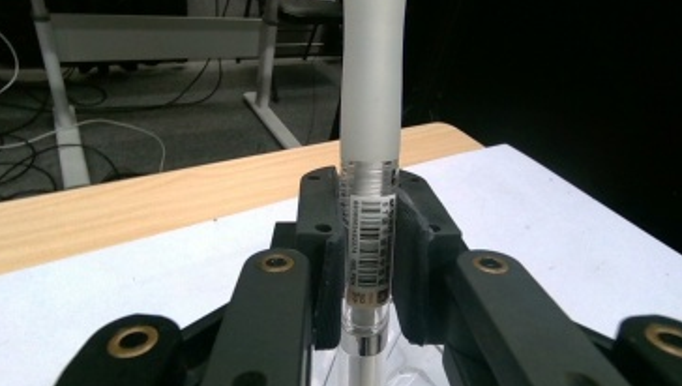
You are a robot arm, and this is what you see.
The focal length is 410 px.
Tell me how far into the scene the pen at (370, 117) sits, measured from the camera. Answer in cm.
9.2

The spot at pixel (208, 135) vs the spot at pixel (542, 147): is the first one farther from the camera? Write 1 for yes and 0 for no.
1

What's the range from the camera to the spot at pixel (639, 237) (cm)?
42.5

How far off is the spot at pixel (353, 111) from whoever took this picture (cm)?
9.3

Estimate the real-world distance between the pen at (370, 117) and the spot at pixel (639, 237). Answer in cm.
45.5

i need the depth for the spot at pixel (51, 59)
Answer in cm.
122.6

Give me the range from the camera to the spot at pixel (148, 330). Answer in cm.
6.1

